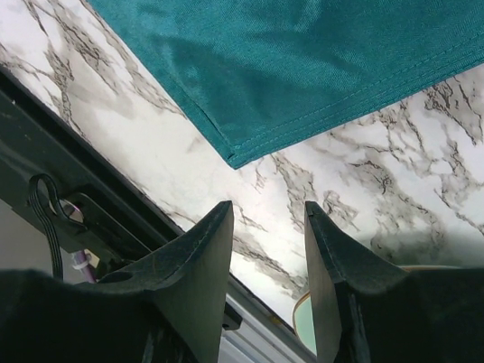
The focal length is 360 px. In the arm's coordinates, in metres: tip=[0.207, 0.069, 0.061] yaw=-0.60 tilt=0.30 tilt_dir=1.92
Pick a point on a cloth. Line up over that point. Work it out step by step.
Cloth: at (276, 42)
Going straight down, the gripper lands at: (292, 143)
Offset right in the image ≈ -0.007 m
Offset up in the image ≈ 0.052 m
Image right, in the arm's axes = (cos(yaw), sin(yaw)) = (cos(-0.60), sin(-0.60)) = (0.825, -0.565)
Image up, in the arm's axes = (-sin(yaw), cos(yaw)) = (0.565, 0.825)
Move = offset right × image right + offset up × image up = -0.007 × (0.825, -0.565) + 0.052 × (0.565, 0.825) = (0.024, 0.047) m
Goal = tip + move = (0.207, 0.069) + (0.024, 0.047) = (0.231, 0.116) m
Length of the move = √(0.024² + 0.047²) = 0.053 m
Lined up before the move (within 0.02 m)? 0.053 ≥ 0.02, so no
